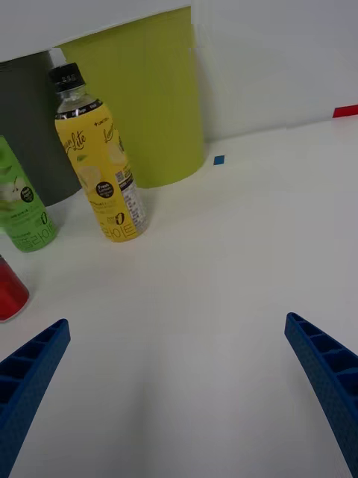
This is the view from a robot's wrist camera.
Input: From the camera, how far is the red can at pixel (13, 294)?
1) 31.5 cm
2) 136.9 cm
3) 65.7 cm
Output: 1
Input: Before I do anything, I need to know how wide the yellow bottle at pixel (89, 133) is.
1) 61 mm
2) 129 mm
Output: 1
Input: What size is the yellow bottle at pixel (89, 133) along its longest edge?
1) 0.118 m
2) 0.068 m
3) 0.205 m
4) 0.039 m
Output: 3
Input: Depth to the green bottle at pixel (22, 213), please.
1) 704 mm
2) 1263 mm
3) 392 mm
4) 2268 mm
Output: 3
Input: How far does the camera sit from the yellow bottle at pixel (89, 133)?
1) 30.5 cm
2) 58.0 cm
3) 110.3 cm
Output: 1
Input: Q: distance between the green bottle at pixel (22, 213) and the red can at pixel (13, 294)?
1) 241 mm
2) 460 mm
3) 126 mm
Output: 3
